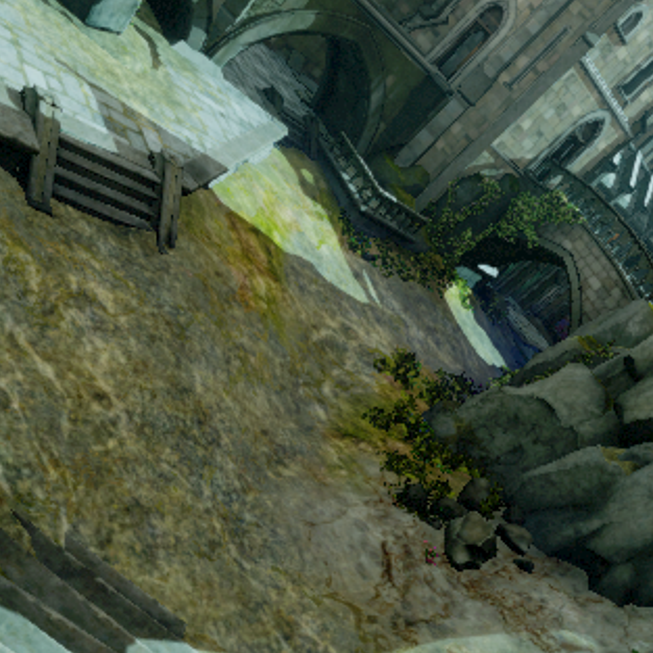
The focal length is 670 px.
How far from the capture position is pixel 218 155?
1899 cm

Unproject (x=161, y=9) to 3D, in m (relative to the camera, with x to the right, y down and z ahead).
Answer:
(-5.57, -10.59, 23.79)

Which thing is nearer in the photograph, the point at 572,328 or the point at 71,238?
the point at 71,238

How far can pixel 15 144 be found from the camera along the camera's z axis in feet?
40.7

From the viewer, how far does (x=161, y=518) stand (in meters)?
10.2

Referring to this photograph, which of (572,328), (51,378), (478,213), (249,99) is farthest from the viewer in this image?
(478,213)

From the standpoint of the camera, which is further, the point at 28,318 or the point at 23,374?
the point at 28,318

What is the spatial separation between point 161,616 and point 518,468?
11.3 meters

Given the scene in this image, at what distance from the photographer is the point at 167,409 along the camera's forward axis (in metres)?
11.8

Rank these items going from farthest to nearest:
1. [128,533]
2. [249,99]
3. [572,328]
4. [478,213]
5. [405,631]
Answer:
1. [478,213]
2. [572,328]
3. [249,99]
4. [405,631]
5. [128,533]

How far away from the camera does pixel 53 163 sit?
13.3m

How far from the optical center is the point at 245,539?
1140 centimetres

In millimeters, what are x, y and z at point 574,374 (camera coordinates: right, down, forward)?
(6993, 1438, 18672)

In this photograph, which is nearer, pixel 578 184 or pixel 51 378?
pixel 51 378

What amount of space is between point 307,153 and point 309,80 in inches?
350

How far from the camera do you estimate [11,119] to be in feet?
41.5

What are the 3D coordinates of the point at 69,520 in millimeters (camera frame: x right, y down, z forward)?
(-3447, 2645, 8796)

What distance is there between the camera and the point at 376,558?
41.6 ft

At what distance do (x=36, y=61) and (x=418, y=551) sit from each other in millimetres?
13200

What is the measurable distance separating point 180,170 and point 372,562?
968cm

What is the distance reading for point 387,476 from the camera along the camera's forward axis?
15346 mm

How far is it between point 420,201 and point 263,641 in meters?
23.5

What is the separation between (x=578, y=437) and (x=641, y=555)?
4060 millimetres
